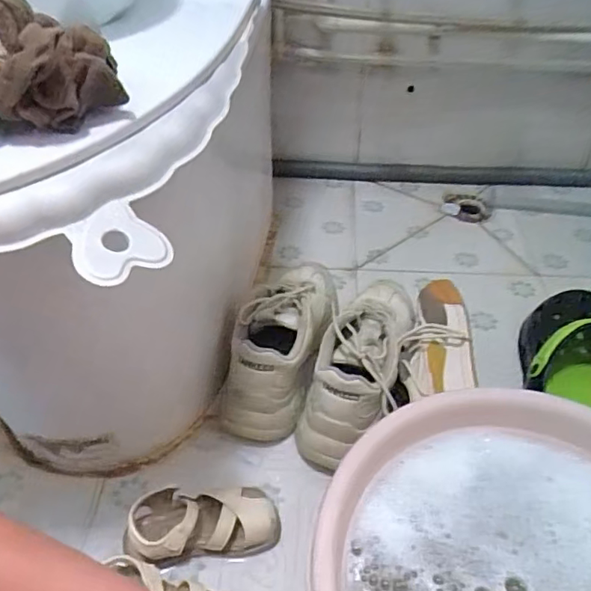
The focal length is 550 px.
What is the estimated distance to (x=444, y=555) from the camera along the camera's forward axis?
0.475 m

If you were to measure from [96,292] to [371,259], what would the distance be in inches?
18.97

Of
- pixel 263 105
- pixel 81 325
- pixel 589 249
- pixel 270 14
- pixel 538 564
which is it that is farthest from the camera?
pixel 263 105

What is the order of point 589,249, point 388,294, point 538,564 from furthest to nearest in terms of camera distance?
point 589,249, point 388,294, point 538,564

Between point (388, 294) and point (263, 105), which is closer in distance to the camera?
point (388, 294)

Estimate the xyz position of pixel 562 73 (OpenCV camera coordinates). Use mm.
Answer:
(456, -379, 944)

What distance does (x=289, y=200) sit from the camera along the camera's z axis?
3.479 ft

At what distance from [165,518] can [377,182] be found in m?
0.767

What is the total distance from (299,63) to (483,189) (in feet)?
1.401

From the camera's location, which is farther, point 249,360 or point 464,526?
point 249,360

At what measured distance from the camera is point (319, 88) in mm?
1010

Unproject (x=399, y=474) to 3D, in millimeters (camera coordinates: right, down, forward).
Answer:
(99, 171, 528)

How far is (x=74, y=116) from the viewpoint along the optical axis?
0.345 m

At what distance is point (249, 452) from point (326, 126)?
26.04 inches

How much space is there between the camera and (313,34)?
909mm

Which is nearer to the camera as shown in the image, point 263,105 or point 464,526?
point 464,526

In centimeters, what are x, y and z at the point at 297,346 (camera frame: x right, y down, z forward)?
(0.2, 6.1, 66.2)

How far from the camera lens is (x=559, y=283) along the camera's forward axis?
89.2cm

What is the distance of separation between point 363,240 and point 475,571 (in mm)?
603

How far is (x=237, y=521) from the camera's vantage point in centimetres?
56.8

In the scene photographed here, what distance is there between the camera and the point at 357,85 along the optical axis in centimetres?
100.9

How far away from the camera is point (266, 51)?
94.1 centimetres

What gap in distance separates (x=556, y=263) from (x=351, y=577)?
2.204ft
